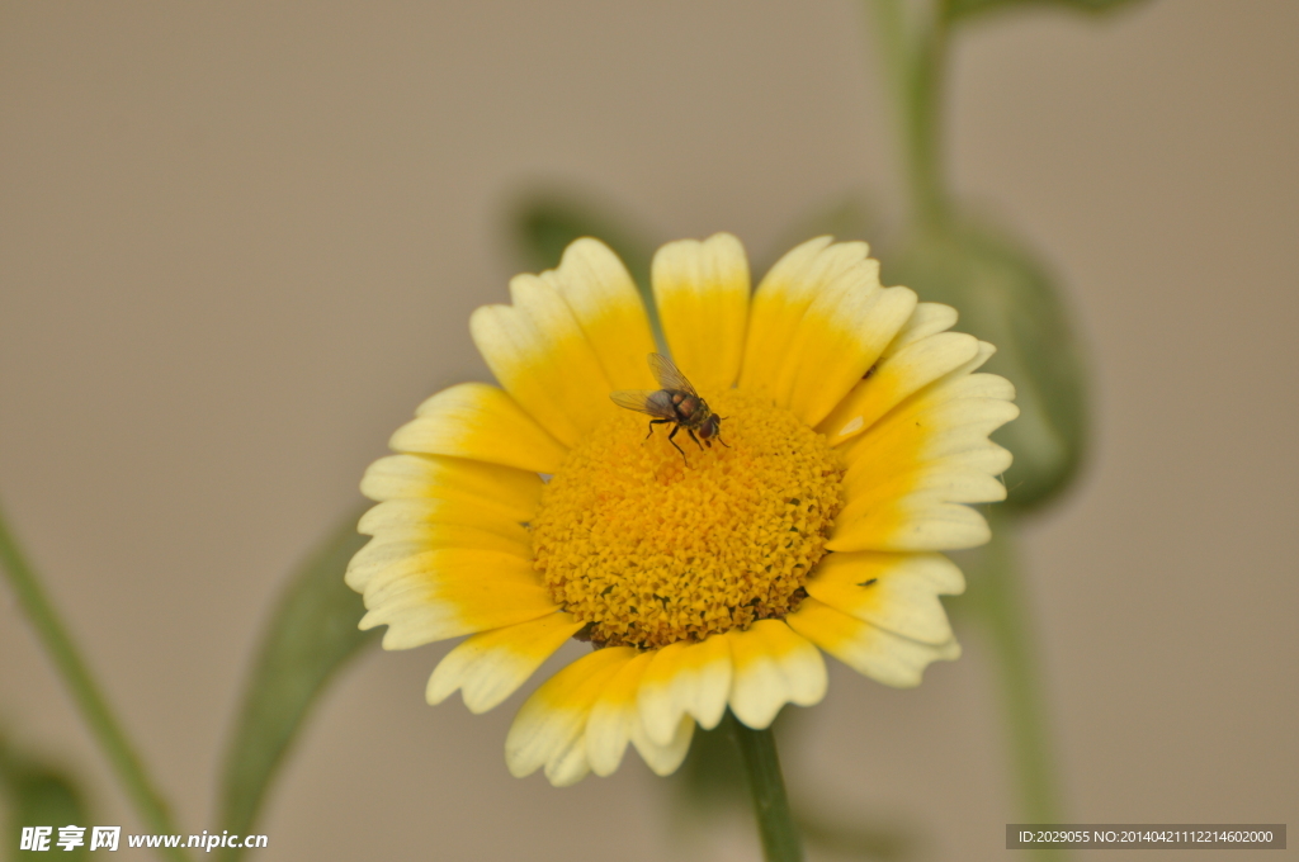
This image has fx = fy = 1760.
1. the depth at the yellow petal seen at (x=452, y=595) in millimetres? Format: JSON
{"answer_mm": 104}
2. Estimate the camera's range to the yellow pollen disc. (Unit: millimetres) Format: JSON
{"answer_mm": 106}
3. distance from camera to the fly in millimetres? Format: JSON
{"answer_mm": 109}
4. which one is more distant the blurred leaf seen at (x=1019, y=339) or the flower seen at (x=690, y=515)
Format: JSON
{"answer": "blurred leaf"}
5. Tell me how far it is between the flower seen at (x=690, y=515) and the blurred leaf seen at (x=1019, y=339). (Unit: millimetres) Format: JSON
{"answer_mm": 34}
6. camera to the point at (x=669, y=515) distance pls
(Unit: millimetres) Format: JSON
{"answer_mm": 107}
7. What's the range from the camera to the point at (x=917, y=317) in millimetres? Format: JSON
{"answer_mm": 107}
